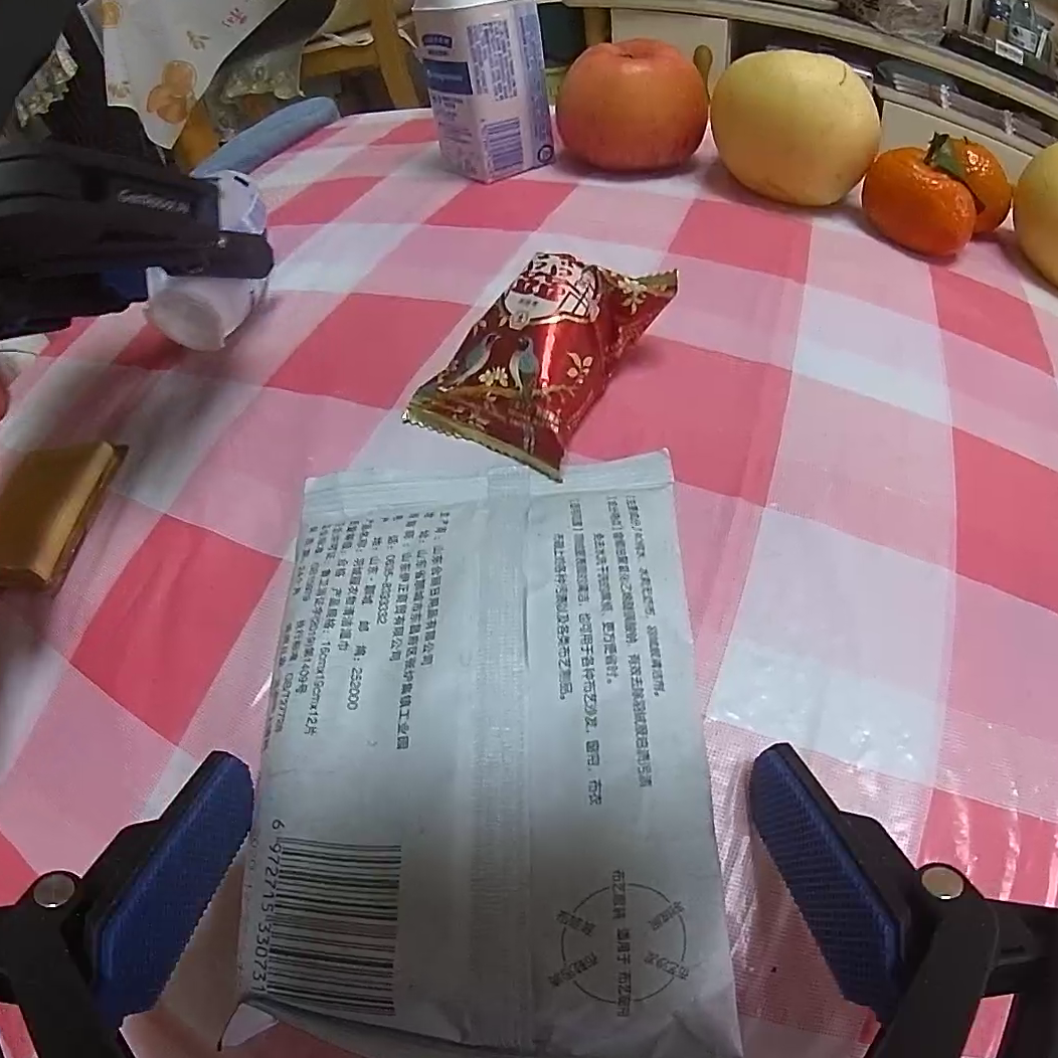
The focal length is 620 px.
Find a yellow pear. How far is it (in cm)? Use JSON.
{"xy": [795, 125], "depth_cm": 18.4}
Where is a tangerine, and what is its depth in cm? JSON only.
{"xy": [933, 183], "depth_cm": 17.2}
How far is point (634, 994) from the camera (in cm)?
8.2
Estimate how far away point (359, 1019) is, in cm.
8.2
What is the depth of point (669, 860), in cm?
9.5
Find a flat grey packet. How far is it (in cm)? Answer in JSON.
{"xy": [502, 741], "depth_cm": 10.9}
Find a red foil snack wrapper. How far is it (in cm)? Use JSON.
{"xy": [551, 351], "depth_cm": 15.1}
